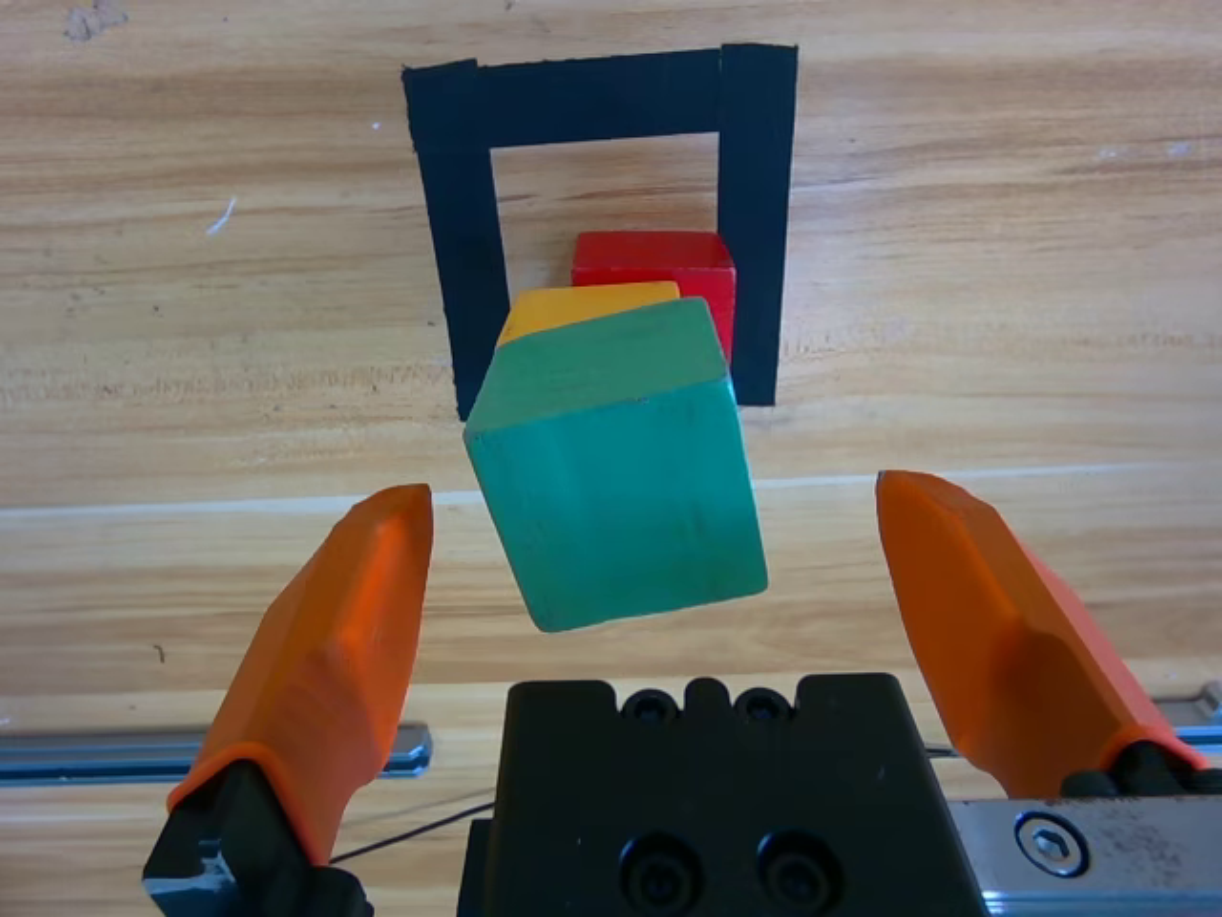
At what distance from the camera does the black tape rectangular block appear, in millimeters? No need to be exact.
196 mm.
Who's closer to the camera, the green cube @ 623,469 or the red cube @ 659,256?
The green cube.
Is the green cube @ 623,469 more than 22 mm in width? Write 1 for yes and 0 for no.
1
